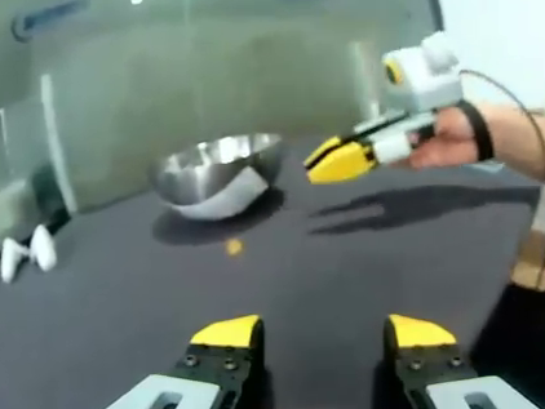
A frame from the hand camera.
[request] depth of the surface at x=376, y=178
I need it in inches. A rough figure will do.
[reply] 16 inches
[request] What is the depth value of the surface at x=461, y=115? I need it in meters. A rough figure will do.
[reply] 0.22 meters
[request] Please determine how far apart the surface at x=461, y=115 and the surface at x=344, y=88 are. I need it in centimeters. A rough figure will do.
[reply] 78 centimeters
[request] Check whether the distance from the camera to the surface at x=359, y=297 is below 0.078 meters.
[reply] No
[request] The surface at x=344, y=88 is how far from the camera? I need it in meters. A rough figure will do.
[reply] 0.92 meters
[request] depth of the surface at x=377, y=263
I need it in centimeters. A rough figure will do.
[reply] 22 centimeters
